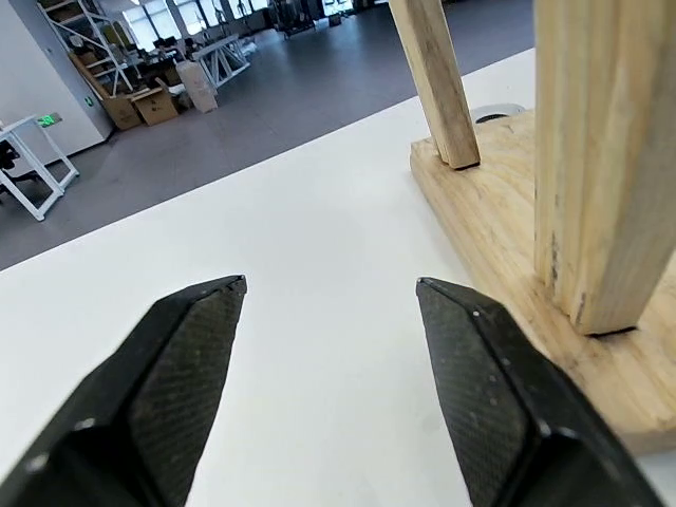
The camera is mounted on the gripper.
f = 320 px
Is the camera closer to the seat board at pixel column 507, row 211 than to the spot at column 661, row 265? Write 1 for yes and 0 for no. 0
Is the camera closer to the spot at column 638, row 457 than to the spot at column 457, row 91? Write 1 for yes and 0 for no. 1
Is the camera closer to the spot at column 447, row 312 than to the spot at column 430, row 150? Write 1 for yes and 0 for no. 1
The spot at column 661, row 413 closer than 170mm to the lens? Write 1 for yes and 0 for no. 1
